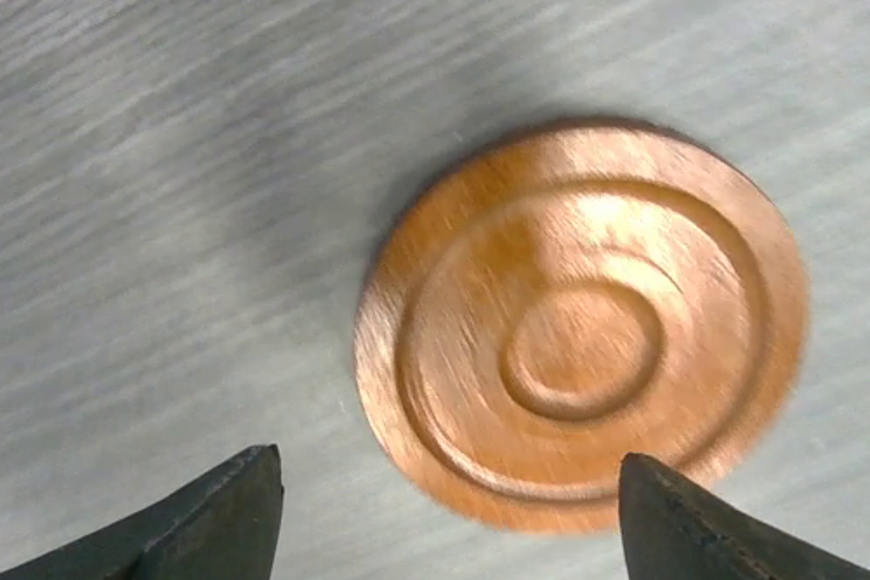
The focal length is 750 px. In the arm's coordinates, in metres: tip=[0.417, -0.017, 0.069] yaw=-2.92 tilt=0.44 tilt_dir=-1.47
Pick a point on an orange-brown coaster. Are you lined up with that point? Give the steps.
Orange-brown coaster: pixel (586, 306)
Where the gripper would land: (440, 378)
Gap right in the image: about 0.035 m
Gap up in the image: about 0.018 m
Image right, in the arm's axes = (cos(yaw), sin(yaw)) = (cos(-2.92), sin(-2.92)) = (-0.976, -0.220)
Image up, in the arm's axes = (-sin(yaw), cos(yaw)) = (0.220, -0.976)
Move = gap right * image right + gap up * image up = 0.035 * (-0.976, -0.220) + 0.018 * (0.220, -0.976) = (-0.030, -0.025) m
Goal = tip + move = (0.417, -0.017) + (-0.030, -0.025) = (0.387, -0.042) m
Length of the move = sqrt((-0.030)^2 + (-0.025)^2) = 0.039 m
Lined up (within 0.02 m)? 0.039 >= 0.02, so no
